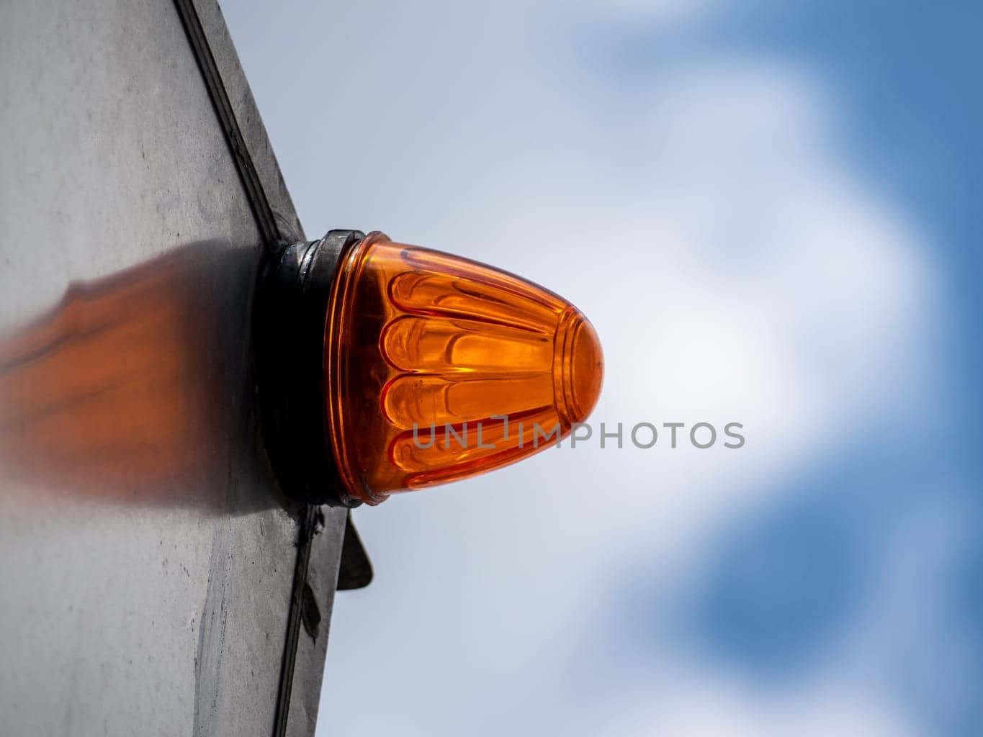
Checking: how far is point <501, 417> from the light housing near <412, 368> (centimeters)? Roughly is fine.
3
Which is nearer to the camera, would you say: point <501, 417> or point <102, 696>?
point <102, 696>
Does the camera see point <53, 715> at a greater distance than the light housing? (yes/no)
No
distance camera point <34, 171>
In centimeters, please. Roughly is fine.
39
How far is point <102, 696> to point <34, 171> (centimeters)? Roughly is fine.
12
